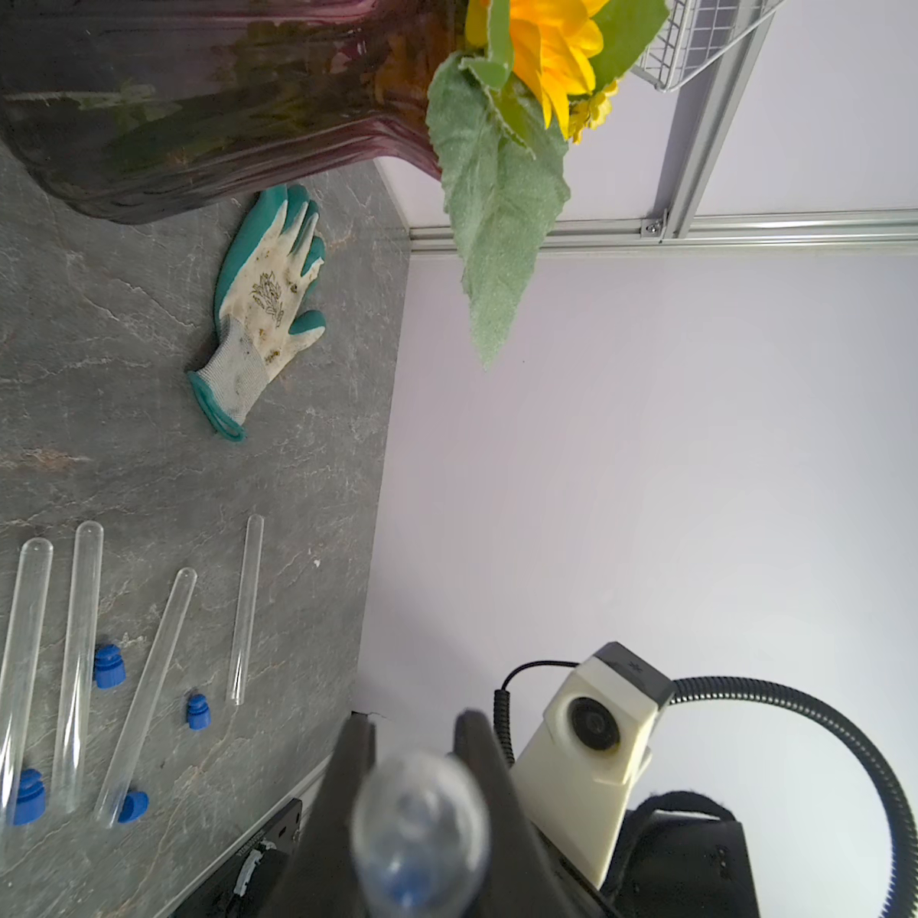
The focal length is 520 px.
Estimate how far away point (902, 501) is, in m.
0.644
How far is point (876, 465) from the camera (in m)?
0.655
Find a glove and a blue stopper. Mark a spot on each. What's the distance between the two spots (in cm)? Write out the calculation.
Glove: pixel (275, 259), depth ≈ 42.2 cm
Blue stopper: pixel (106, 658), depth ≈ 30.2 cm
Difference across the image ≈ 27.0 cm
Depth difference = 42.2 - 30.2 = 12.0 cm
Total distance = √(difference across the image² + depth difference²) = √(27.0² + 12.0²) = 29.5 cm
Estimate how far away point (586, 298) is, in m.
0.770
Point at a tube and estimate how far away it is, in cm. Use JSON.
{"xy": [147, 696], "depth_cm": 34.7}
